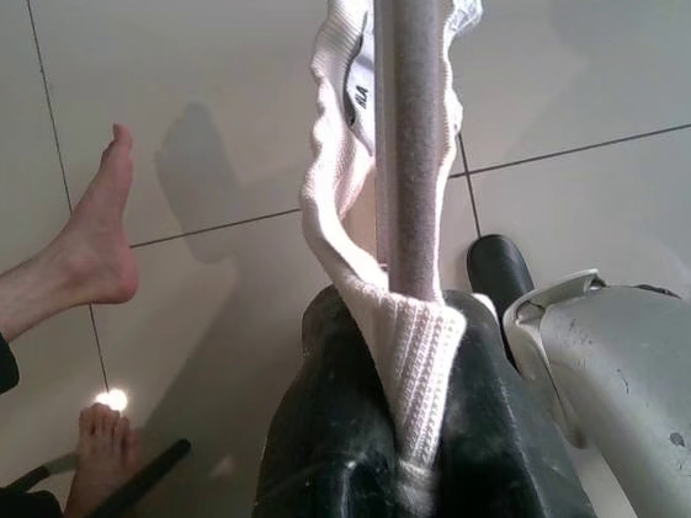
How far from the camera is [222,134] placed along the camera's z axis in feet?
2.193

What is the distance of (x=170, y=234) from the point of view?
68.7cm

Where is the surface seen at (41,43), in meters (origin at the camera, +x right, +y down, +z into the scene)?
(-0.441, -0.313, 0.725)

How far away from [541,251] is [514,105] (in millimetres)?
181

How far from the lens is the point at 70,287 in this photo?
46.5 centimetres

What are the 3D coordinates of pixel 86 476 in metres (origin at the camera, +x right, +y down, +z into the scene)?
(-0.329, 0.278, 0.635)

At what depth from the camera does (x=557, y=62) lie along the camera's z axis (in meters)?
0.589

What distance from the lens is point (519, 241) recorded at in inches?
23.90

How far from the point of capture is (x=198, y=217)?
0.676 meters

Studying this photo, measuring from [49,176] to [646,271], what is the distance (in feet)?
2.700

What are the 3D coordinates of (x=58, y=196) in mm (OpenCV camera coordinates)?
(-421, -92, 734)

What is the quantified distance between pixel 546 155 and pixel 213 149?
427 millimetres

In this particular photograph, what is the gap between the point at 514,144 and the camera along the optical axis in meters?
0.612

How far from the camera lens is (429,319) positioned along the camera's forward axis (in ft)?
0.190

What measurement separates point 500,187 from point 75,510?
0.663 meters

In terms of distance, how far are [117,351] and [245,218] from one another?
0.271 m

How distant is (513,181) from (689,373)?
47.5cm

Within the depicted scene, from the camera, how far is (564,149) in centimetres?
60.4
